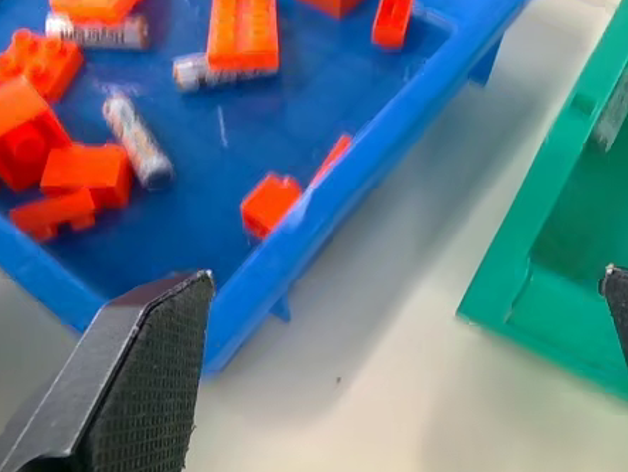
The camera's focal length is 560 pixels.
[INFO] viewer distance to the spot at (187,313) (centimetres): 8.8
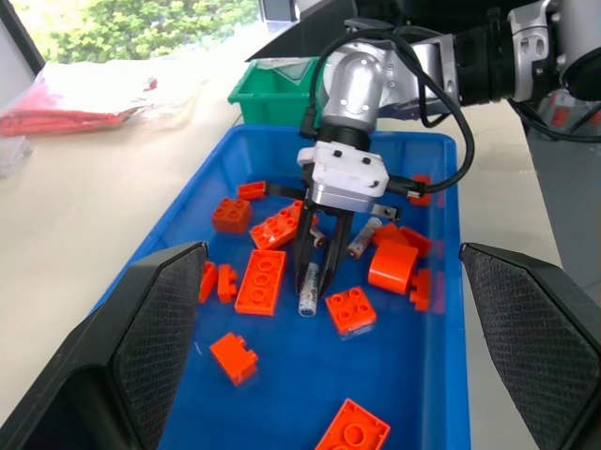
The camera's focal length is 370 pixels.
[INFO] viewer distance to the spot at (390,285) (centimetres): 28.2
